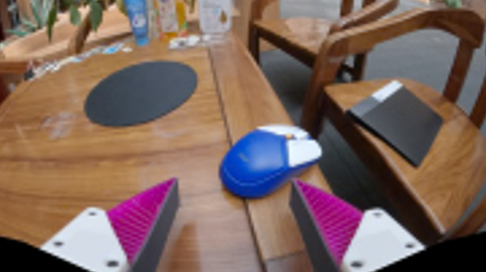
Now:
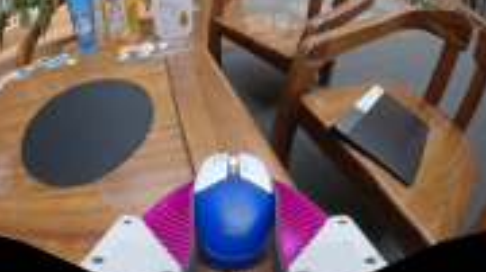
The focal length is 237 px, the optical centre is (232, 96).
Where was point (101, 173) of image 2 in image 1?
[155, 117]
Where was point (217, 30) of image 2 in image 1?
[256, 33]
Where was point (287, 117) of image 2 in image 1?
[313, 106]
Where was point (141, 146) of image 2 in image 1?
[187, 101]
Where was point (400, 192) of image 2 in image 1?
[407, 171]
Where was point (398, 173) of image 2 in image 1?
[406, 154]
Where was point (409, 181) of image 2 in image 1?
[416, 162]
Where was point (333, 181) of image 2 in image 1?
[357, 174]
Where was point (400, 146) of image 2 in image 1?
[411, 132]
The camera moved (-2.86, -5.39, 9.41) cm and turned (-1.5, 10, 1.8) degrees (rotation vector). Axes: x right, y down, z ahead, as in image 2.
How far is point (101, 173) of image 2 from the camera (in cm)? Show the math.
In image 1: (155, 117)
Lens distortion: too large to triangulate
Estimated depth: about 20.7 cm
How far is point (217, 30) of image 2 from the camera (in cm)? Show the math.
In image 1: (256, 33)
Lens distortion: small
Without the rotation = (256, 33) rotated by (1.5, -10, -1.8) degrees = (212, 26)
Parallax in x = 212 - 217 = -5 px, too small to triangulate
Estimated depth: about 118.3 cm
